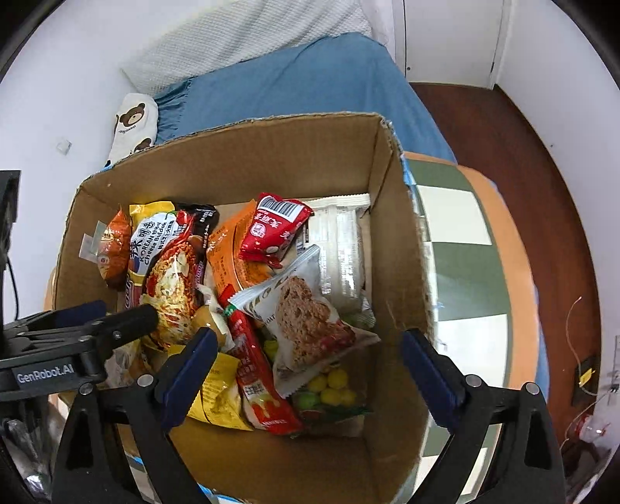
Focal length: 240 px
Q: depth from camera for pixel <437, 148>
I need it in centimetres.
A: Pixel <437, 148> sits about 58.5 centimetres away.
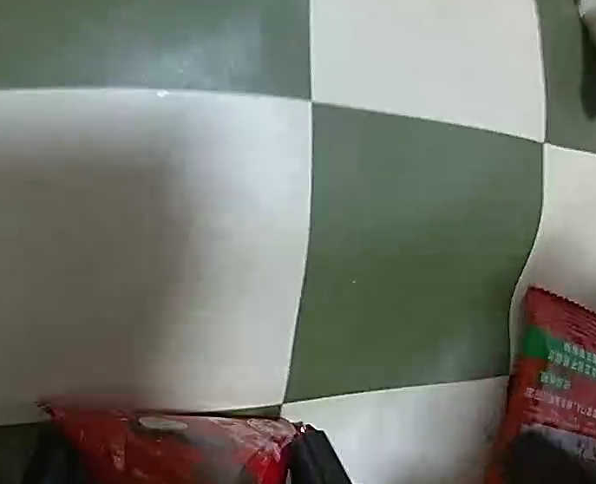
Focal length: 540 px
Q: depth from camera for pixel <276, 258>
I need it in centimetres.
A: Pixel <276, 258> sits about 10.8 centimetres away.
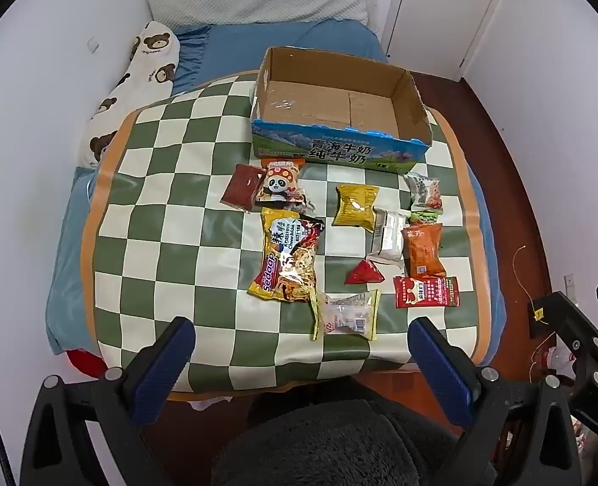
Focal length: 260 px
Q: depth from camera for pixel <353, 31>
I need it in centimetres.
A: Pixel <353, 31> sits about 116.4 centimetres away.
